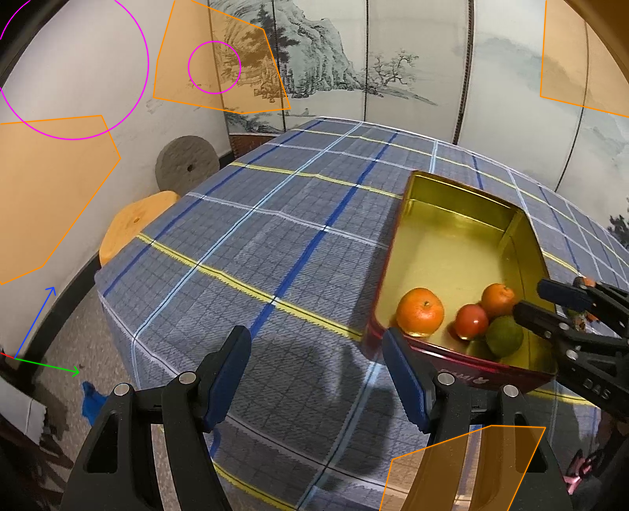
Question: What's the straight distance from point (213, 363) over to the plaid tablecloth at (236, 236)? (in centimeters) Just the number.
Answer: 21.7

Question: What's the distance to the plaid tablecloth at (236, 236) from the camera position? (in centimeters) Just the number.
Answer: 27.7

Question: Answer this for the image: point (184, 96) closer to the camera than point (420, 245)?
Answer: No.

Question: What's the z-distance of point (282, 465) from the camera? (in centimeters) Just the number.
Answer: 12.2

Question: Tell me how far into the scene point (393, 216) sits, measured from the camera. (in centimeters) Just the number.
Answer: 29.2

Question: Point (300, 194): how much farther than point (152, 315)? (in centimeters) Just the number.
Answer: 12.5

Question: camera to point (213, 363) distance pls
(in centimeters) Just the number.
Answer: 8.0

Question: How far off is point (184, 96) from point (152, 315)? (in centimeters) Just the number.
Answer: 159.0

